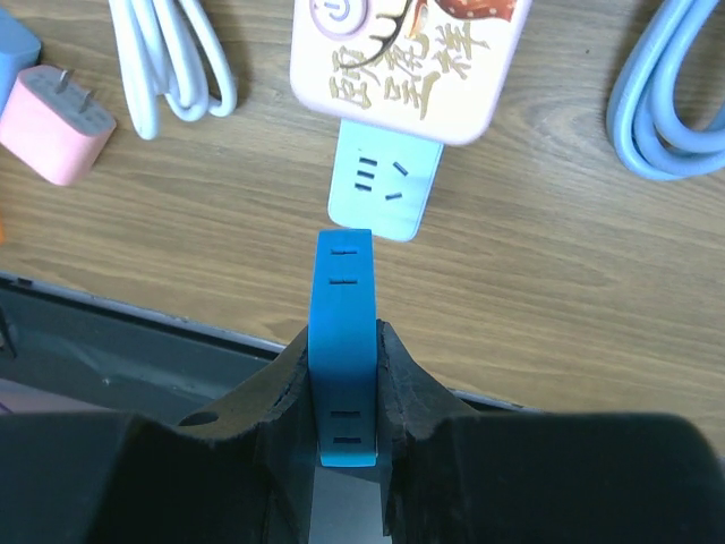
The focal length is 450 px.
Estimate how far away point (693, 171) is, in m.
0.166
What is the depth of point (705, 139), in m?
0.155
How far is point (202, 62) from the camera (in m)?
0.205
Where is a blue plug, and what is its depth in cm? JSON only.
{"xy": [18, 42], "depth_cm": 21.0}
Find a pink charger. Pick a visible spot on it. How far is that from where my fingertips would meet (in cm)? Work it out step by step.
Where the fingertips would meet: pixel (348, 333), depth ~ 14.9 cm
Pink charger: pixel (57, 129), depth ~ 21.6 cm
Ahead = object depth - fingertip depth = 21.6 - 14.9 = 6.7 cm
Right of the fingertips ~ -14.5 cm
Down from the fingertips ~ -9.0 cm
Total distance = sqrt(ahead**2 + right**2 + down**2) = sqrt(6.7**2 + (-14.5)**2 + (-9.0)**2) = 18.3 cm
